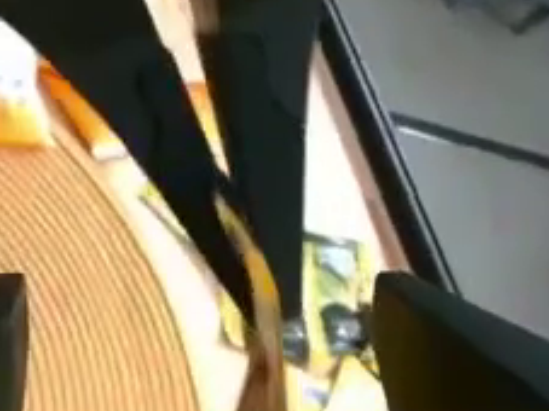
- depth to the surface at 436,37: 3.03 m.
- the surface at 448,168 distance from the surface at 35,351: 2.36 m.
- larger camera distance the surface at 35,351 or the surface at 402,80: The surface at 402,80.
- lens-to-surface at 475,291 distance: 2.30 m.
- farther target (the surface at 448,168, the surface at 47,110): The surface at 448,168.
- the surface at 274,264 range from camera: 0.14 m.
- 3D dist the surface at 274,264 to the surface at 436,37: 3.02 m.
